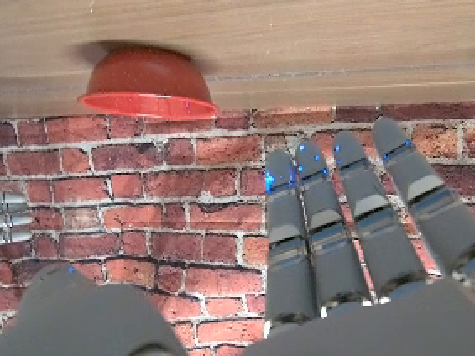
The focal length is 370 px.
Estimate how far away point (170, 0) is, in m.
0.30
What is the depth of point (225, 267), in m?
0.81
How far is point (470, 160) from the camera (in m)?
0.71
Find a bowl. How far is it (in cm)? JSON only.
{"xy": [148, 81], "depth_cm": 38.9}
